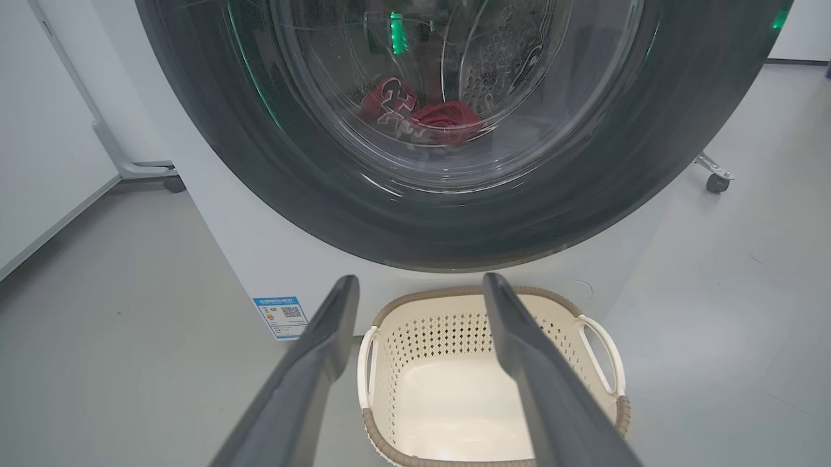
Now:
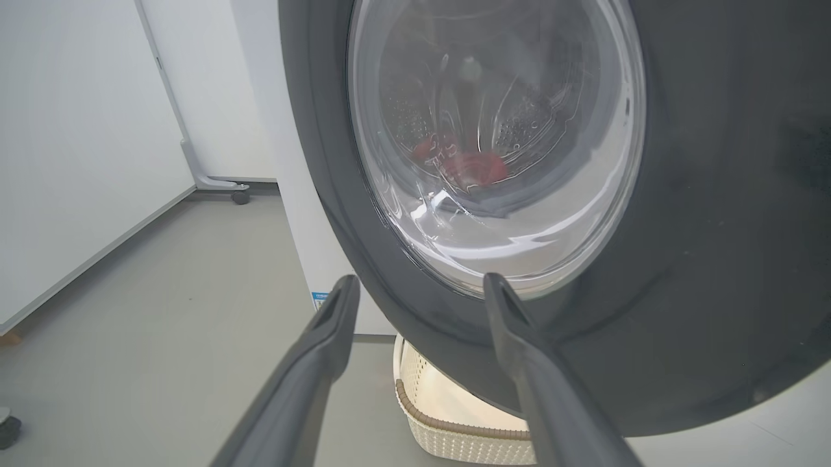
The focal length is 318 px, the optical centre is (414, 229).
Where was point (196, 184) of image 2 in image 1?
[120, 173]
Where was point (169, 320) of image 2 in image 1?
[94, 344]
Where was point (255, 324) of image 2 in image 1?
[197, 338]
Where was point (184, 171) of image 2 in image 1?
[102, 159]
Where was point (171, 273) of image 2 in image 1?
[94, 284]
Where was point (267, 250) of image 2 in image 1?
[209, 245]
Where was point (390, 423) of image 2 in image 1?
[366, 445]
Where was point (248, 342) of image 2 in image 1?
[189, 362]
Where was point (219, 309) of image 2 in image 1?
[153, 323]
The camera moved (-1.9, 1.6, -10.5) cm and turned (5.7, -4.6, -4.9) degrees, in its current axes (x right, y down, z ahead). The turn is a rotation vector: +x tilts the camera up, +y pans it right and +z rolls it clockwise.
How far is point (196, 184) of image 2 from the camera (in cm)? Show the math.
In image 1: (120, 173)
Lens distortion: too large to triangulate
Depth ≈ 110.1 cm
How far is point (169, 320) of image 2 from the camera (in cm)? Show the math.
In image 1: (94, 344)
Lens distortion: too large to triangulate
Depth ≈ 66.4 cm
